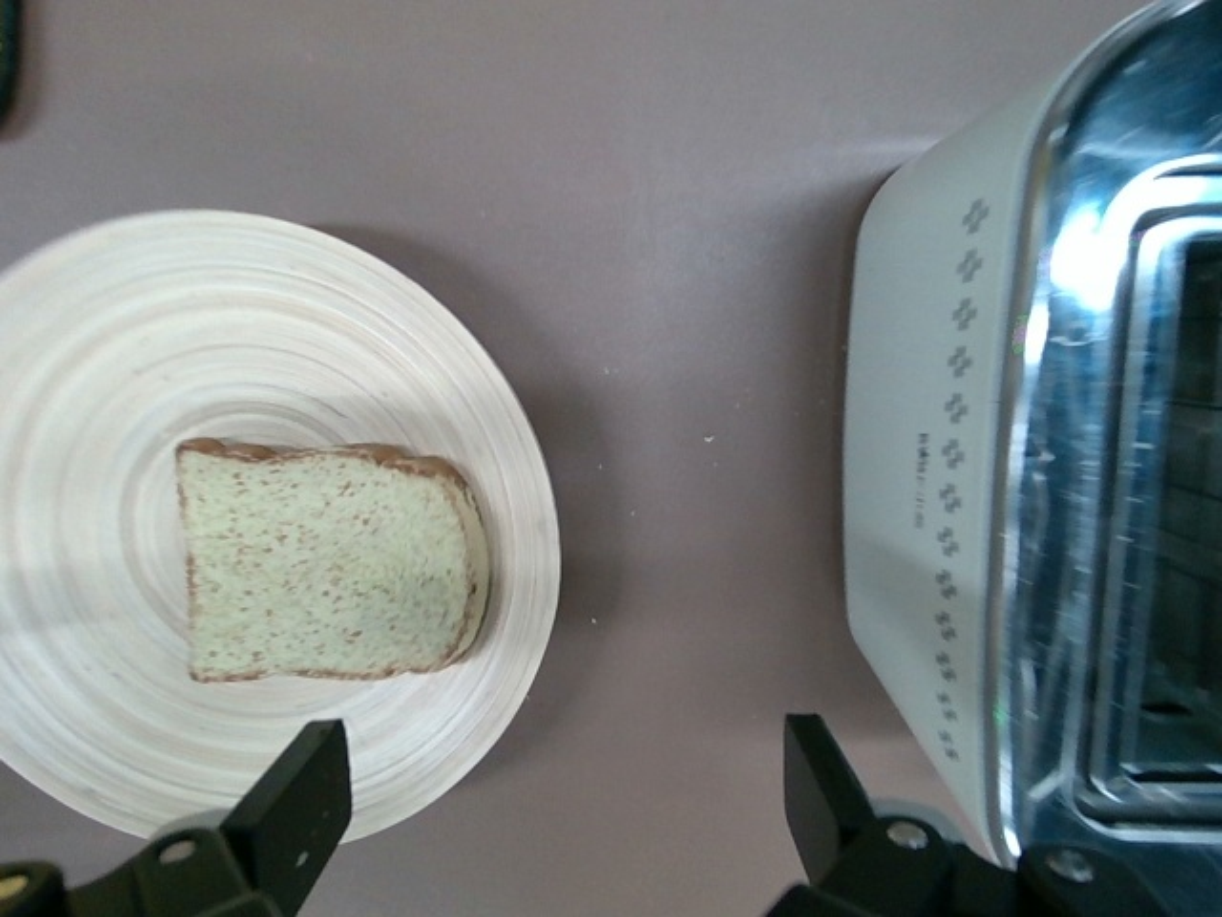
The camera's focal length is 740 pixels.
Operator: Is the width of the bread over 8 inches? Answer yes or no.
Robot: no
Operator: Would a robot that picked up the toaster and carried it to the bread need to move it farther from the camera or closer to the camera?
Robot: farther
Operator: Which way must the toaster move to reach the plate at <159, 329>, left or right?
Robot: left
